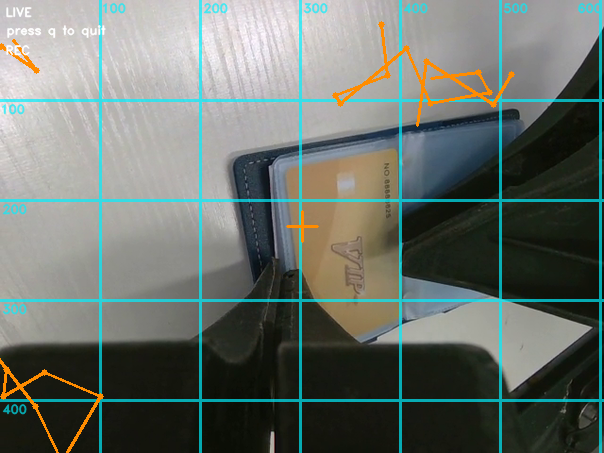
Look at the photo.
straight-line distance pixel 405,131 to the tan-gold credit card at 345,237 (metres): 0.057
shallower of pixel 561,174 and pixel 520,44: pixel 561,174
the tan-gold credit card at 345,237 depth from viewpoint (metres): 0.159
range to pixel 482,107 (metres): 0.191
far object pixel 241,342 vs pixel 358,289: pixel 358,289
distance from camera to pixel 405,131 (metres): 0.168
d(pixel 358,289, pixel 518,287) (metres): 0.064
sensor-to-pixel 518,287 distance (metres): 0.142
